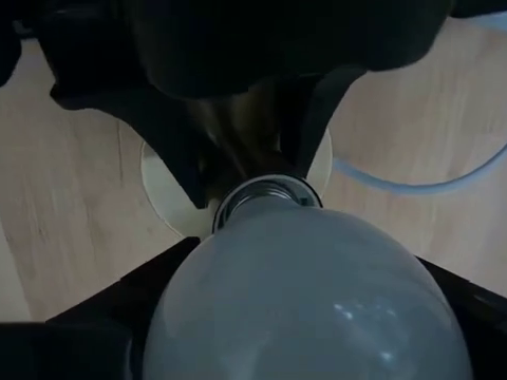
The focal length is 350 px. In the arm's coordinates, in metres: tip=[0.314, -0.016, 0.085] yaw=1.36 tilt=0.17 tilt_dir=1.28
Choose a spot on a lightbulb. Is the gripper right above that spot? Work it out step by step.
Lightbulb: pixel (301, 290)
Spot straight below the gripper: (243, 166)
Gap right in the picture ≈ -0.009 m, after correcting for the viewing angle (in raw pixels, the point is right of the landing spot)
Gap up in the picture ≈ 0.020 m, after correcting for the viewing angle (in raw pixels, the point is below the landing spot)
Picture right, in the arm's axes = (cos(yaw), sin(yaw)) = (cos(1.36), sin(1.36)) = (0.209, 0.978)
Picture up, in the arm's axes = (-sin(yaw), cos(yaw)) = (-0.978, 0.209)
Move = gap right × picture right + gap up × picture up = -0.009 × (0.209, 0.978) + 0.020 × (-0.978, 0.209) = (-0.021, -0.005) m
Target = tip + move = (0.314, -0.016) + (-0.021, -0.005) = (0.293, -0.021) m
Distance to move = √((-0.021)² + (-0.005)²) = 0.022 m
Lined up (within 0.02 m)? 0.022 ≥ 0.02, so no
